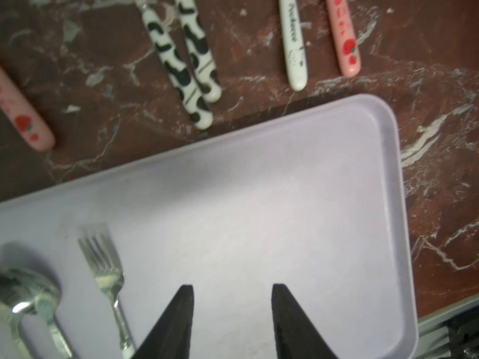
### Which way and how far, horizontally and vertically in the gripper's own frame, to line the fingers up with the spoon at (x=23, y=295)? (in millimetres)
Left 153 mm, down 50 mm.

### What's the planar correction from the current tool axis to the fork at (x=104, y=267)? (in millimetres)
Left 106 mm, down 50 mm.

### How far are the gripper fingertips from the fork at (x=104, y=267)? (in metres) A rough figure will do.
0.13 m.

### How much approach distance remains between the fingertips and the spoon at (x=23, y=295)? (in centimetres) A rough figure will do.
3 cm.

